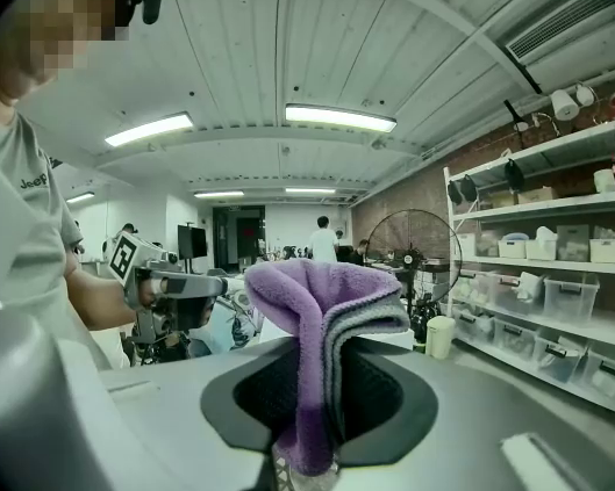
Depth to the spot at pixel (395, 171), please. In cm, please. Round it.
About 325 centimeters.
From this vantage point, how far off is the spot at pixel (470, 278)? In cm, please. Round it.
About 118 centimeters from the camera.
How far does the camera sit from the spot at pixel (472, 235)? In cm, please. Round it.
Depth: 123 centimeters.
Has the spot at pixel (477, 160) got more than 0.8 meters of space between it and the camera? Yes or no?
Yes.
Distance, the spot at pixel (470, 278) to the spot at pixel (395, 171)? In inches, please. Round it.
Looks like 111 inches.
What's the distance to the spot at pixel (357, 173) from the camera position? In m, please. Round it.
It's 3.80 meters away.
